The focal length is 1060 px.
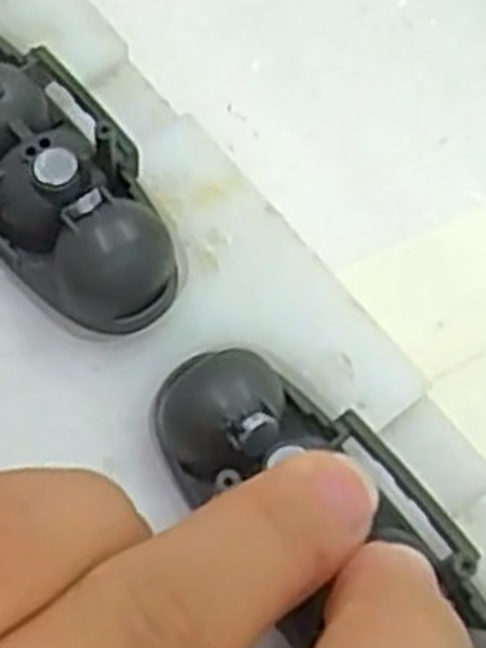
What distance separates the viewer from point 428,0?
0.678ft

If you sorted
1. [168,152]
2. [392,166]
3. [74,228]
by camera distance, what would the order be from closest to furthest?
[74,228] < [168,152] < [392,166]

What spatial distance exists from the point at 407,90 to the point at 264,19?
0.100 ft

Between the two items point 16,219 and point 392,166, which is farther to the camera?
point 392,166

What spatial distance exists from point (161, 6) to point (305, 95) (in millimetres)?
33

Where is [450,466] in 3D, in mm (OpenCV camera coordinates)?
(30, 20, 160)

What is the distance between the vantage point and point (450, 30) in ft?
0.673

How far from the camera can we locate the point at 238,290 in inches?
6.38

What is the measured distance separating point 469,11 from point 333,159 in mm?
44

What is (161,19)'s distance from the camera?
199 mm

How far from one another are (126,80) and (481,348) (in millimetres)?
76

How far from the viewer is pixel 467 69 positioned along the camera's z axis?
0.203m

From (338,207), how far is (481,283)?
0.092ft

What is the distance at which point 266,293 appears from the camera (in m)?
0.163

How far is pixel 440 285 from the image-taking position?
0.188m

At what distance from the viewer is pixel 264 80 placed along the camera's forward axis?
19.7 centimetres

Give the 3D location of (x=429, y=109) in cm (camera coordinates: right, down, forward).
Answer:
(3.5, -4.0, 19.9)

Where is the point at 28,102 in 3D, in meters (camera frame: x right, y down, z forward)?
(-0.033, -0.034, 0.159)

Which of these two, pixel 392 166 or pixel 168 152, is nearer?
pixel 168 152

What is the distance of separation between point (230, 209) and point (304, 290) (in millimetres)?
17

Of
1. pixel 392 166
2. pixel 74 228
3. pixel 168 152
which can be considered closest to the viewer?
pixel 74 228

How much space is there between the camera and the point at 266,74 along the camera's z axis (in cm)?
19.7
